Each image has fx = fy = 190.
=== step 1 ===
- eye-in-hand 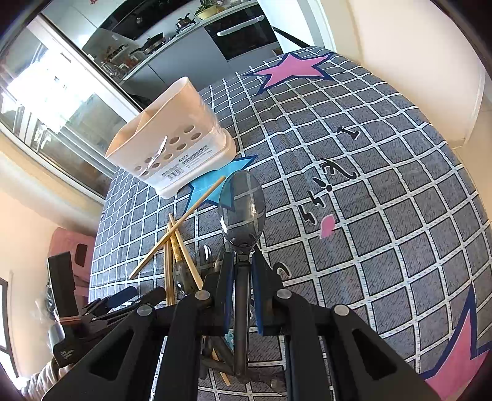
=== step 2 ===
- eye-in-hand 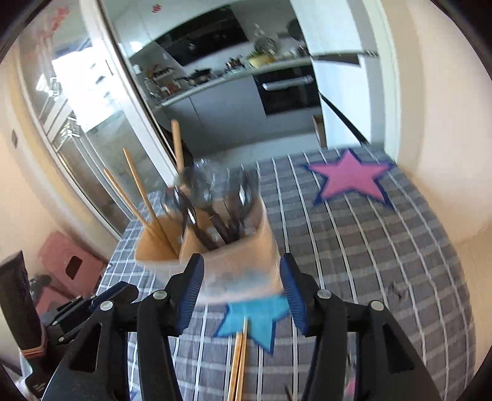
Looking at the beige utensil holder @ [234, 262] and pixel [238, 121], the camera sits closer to the beige utensil holder @ [234, 262].
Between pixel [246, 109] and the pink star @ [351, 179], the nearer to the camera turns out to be the pink star @ [351, 179].
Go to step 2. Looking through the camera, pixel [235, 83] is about 59.1 in away.
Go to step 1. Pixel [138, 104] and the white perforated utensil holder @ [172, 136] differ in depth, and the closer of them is the white perforated utensil holder @ [172, 136].
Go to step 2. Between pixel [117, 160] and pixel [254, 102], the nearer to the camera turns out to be pixel [117, 160].
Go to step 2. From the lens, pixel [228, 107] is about 66.5 in away.
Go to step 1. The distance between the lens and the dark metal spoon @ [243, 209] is 5.1 in.
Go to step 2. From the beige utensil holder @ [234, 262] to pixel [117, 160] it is 28.4 in.
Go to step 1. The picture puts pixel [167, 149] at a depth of 9.0 in.
